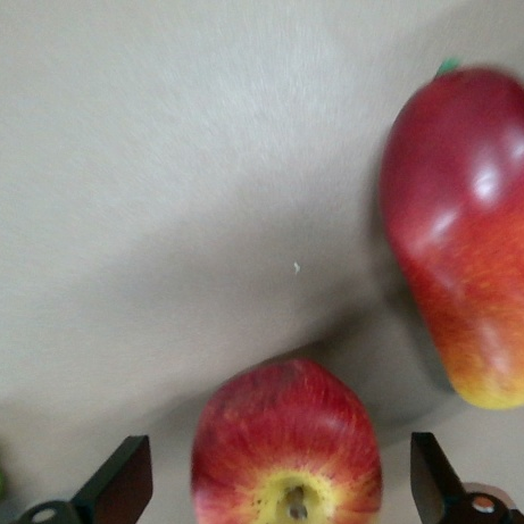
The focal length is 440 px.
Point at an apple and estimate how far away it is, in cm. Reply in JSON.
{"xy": [287, 468], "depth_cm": 14.2}
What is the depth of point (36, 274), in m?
0.171
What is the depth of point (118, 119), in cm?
16.2
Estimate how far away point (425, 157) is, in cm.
13.1
